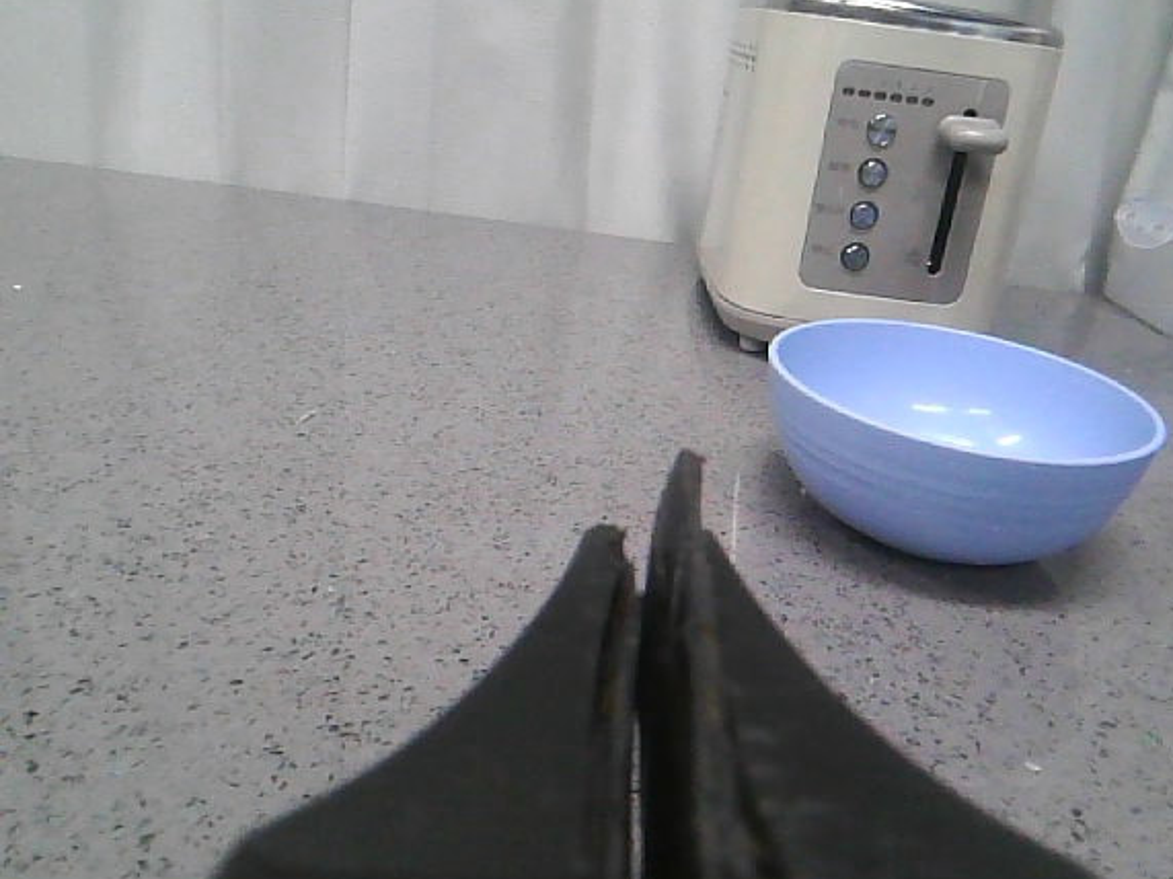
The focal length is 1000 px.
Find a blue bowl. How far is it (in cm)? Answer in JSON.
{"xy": [974, 473], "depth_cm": 29.6}
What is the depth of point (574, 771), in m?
0.07
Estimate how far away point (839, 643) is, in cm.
29.2
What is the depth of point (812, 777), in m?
0.07
